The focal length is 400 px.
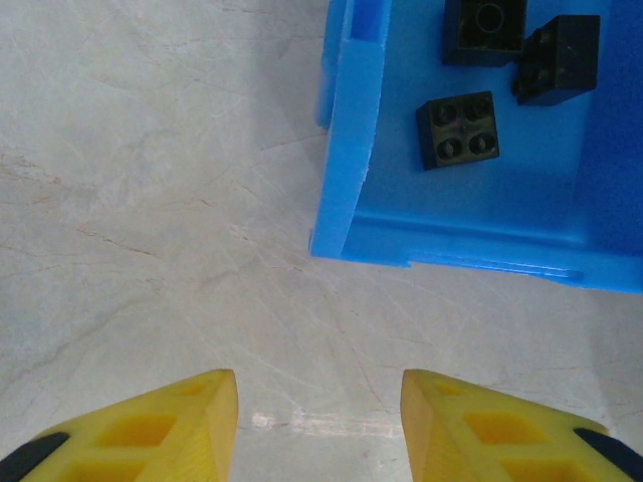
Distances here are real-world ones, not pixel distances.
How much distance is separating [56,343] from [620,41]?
327 millimetres

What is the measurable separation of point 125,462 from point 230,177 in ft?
0.534

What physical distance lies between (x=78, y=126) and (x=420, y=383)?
0.206 m

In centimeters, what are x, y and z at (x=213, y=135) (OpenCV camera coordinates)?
(-5.3, -5.5, 20.3)

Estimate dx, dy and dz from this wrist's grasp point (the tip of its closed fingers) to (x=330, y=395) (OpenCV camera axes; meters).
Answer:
(0.007, 0.050, 0.126)

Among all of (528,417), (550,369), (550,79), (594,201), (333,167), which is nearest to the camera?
(528,417)

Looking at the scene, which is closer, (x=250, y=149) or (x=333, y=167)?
(x=333, y=167)

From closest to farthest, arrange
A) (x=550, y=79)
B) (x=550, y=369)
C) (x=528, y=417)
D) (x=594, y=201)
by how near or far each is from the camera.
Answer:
(x=528, y=417) → (x=550, y=79) → (x=594, y=201) → (x=550, y=369)

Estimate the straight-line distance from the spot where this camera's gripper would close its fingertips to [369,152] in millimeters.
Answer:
60

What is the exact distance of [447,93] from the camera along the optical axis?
201 mm

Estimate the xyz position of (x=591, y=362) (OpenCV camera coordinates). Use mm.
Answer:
(157, 68, 223)

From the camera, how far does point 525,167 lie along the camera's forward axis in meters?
0.205

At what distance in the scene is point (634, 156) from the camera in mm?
176

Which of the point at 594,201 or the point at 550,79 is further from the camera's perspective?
the point at 594,201

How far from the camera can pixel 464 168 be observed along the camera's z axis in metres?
0.204

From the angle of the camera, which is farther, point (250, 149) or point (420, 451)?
point (250, 149)

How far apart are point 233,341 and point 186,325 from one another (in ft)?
0.088

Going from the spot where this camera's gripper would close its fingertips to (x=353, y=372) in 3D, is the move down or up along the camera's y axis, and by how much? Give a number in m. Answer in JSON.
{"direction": "down", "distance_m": 0.036}

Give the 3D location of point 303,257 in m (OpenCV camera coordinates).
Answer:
(-0.006, 0.008, 0.211)

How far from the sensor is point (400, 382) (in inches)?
8.62

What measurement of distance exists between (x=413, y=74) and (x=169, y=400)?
0.615ft

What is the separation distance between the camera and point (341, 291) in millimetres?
213

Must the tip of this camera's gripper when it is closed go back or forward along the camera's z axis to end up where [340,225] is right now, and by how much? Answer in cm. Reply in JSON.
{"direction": "forward", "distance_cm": 3.9}

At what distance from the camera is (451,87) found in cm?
20.1

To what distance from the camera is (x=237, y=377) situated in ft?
0.705

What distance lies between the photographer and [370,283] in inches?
8.40

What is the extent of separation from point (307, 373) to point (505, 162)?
0.154 meters
